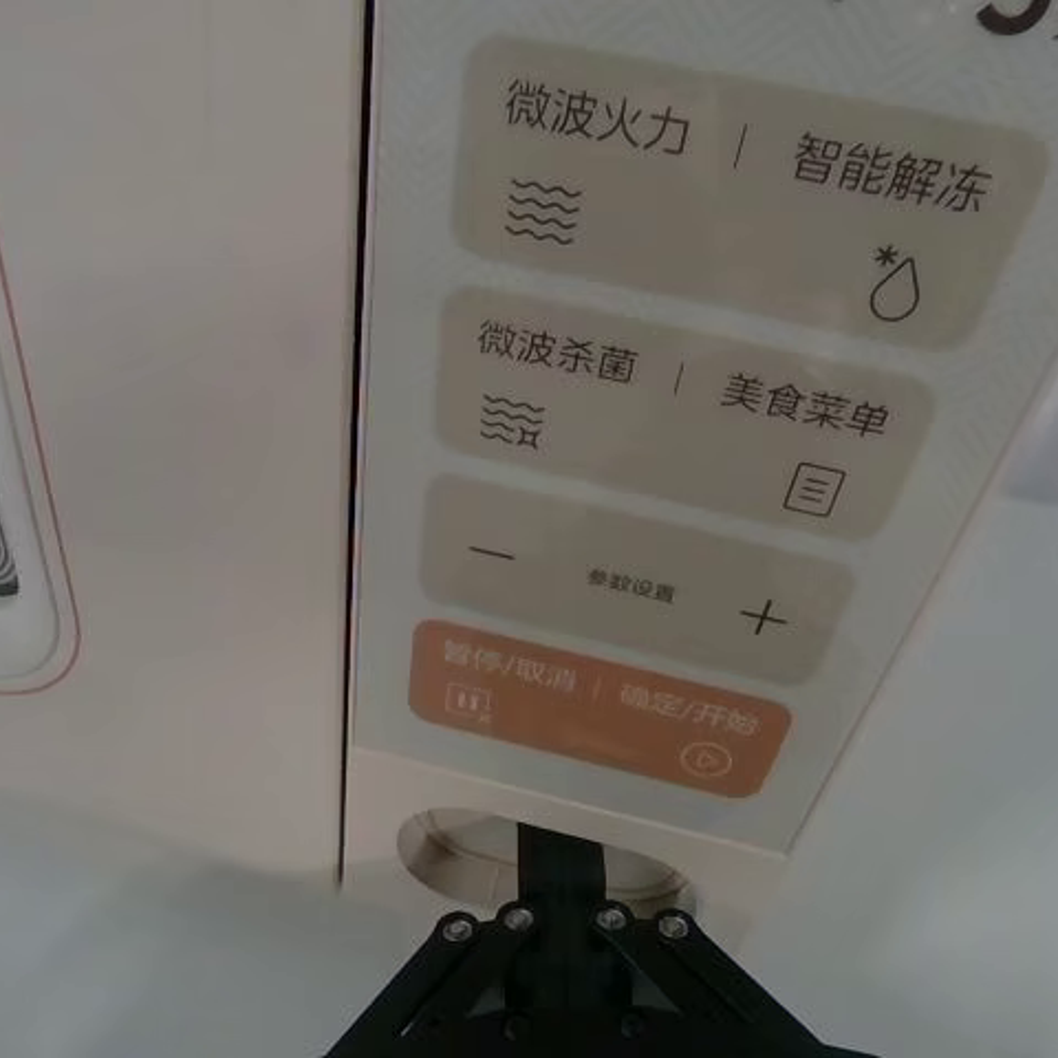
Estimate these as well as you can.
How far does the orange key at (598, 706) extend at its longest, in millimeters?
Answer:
approximately 59 mm
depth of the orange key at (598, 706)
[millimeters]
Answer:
approximately 136 mm
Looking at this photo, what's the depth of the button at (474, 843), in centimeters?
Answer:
approximately 17.7 cm
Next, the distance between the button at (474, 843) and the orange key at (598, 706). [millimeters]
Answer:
approximately 58 mm
